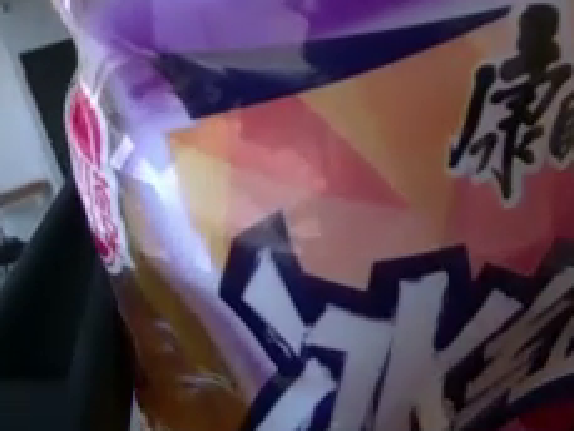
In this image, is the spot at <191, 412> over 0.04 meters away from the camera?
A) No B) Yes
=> B) Yes
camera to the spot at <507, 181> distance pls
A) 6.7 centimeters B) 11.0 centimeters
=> A) 6.7 centimeters
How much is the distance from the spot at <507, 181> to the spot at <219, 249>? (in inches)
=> 1.0 inches
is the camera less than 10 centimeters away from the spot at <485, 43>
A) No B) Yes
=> B) Yes
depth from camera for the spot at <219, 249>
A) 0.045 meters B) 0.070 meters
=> B) 0.070 meters
